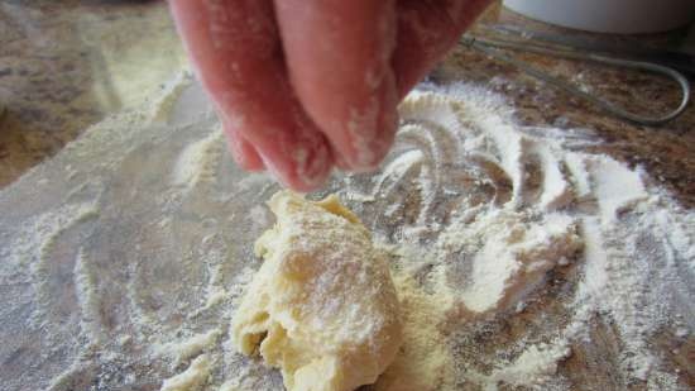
The yellow dough located at (320, 300) and point (453, 257) sit about 9 cm from each other.
The estimated depth of the yellow dough from the camera is 33 cm.
Of point (324, 53) and point (191, 296), the one farther from the camera is point (191, 296).
The Euclidean distance from point (191, 296) to point (24, 316) measures 8 cm.
In this image, the depth of point (453, 257) is roughly 39 cm.
The camera is separated from point (24, 316) by 36 cm.
